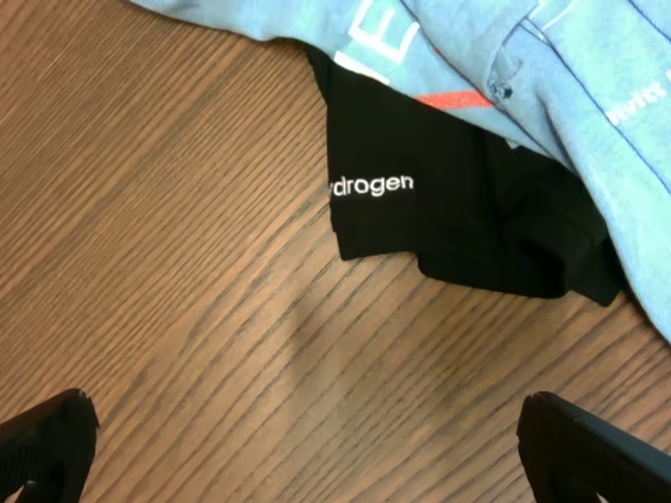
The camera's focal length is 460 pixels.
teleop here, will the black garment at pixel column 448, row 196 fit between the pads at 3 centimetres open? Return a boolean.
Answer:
False
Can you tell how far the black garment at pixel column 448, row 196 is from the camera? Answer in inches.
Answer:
Roughly 8.5 inches
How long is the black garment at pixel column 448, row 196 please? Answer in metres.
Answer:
Roughly 0.147 metres
